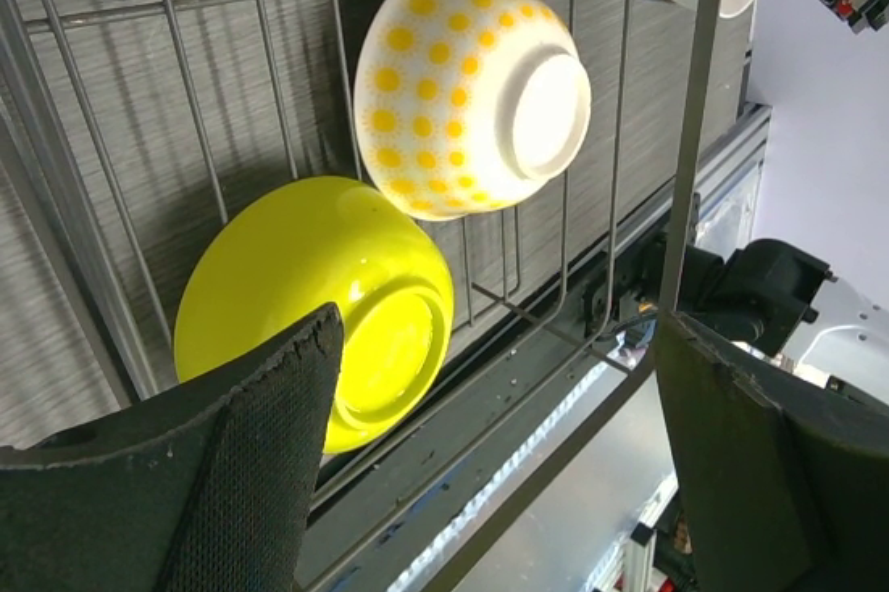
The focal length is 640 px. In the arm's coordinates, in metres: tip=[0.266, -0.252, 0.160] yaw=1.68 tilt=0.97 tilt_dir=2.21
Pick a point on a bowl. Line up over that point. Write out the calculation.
Bowl: at (320, 241)
Where the gripper would land: (191, 176)
Offset right in the picture ≈ 0.013 m
Offset up in the picture ≈ -0.015 m
Picture right, in the arm's axes = (cos(yaw), sin(yaw)) = (cos(1.68), sin(1.68)) = (-0.109, 0.994)
Picture up, in the arm's axes = (-sin(yaw), cos(yaw)) = (-0.994, -0.109)
Move = offset right × picture right + offset up × picture up = 0.013 × (-0.109, 0.994) + (-0.015) × (-0.994, -0.109) = (0.013, 0.015) m
Goal = tip + move = (0.266, -0.252) + (0.013, 0.015) = (0.279, -0.237) m
Length of the move = √(0.013² + 0.015²) = 0.01985 m
Lined up to begin with (within 0.02 m)? 0.01985 < 0.02, so yes
